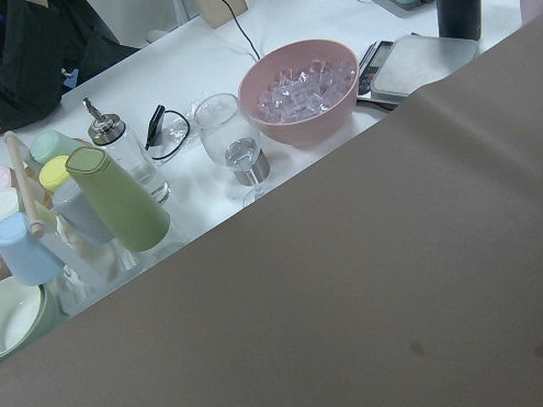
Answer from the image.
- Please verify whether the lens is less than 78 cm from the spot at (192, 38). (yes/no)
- no
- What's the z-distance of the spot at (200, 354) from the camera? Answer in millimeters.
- around 555 mm
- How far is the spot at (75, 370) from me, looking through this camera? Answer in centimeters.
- around 59.3 cm
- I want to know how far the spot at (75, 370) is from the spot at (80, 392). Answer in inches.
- around 1.1 in
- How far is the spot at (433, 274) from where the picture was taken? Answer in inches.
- around 20.6 in
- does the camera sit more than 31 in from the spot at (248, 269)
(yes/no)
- no
